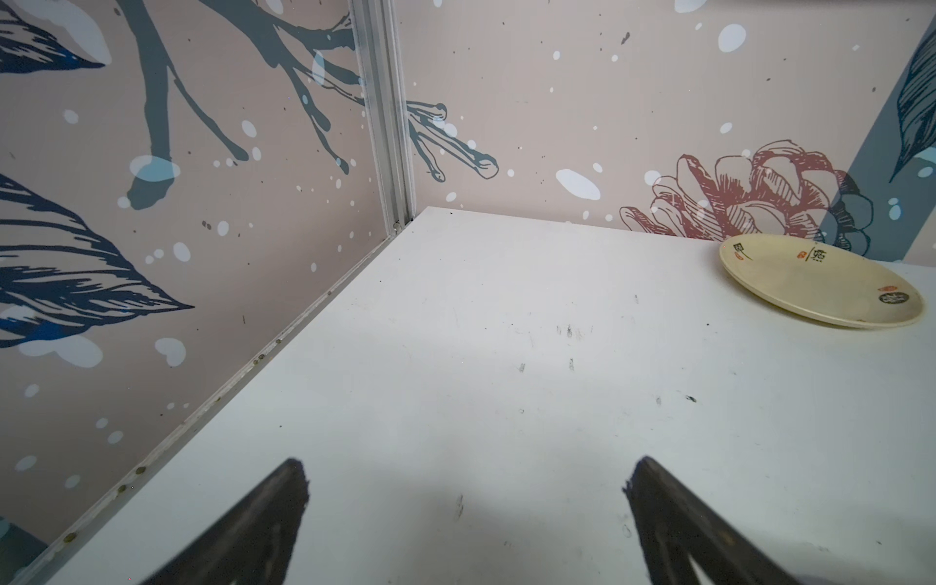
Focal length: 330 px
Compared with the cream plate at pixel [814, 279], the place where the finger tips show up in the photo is lower.
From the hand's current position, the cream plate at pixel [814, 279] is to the right.
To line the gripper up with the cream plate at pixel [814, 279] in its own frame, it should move 36.2 cm right and 6.0 cm down.
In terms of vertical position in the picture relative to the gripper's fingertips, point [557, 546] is further down.
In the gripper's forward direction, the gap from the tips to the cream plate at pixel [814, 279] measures 24.4 cm.
